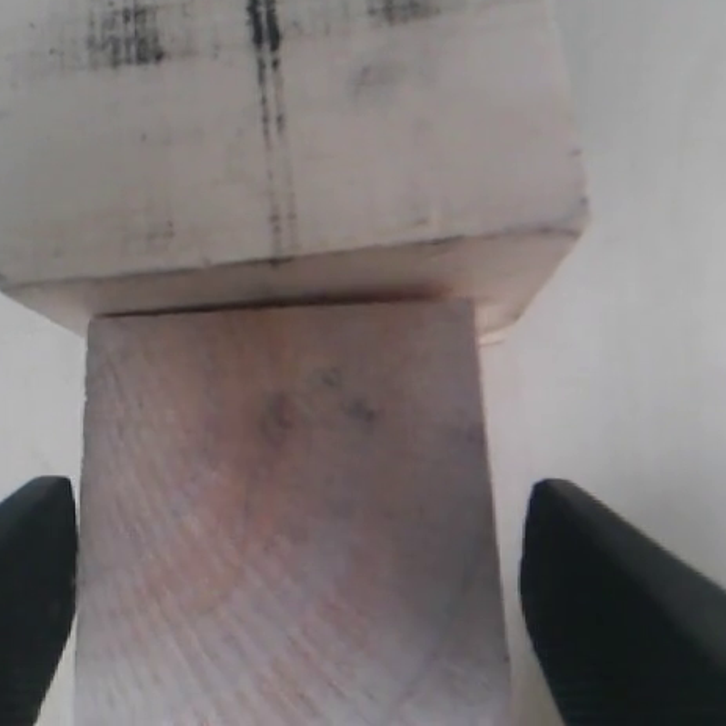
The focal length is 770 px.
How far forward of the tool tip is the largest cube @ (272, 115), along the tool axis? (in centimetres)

~0.6 centimetres

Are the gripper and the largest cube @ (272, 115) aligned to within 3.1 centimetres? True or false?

false

